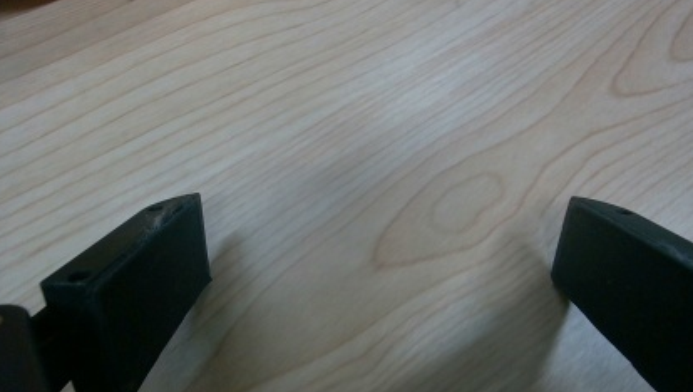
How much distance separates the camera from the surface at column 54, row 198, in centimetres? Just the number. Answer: 10.5
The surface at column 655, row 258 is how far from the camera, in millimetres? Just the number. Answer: 62
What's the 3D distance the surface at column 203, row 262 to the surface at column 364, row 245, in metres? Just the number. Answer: 0.042
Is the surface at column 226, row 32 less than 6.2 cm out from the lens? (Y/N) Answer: N
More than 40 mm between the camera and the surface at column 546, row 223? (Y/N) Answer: Y
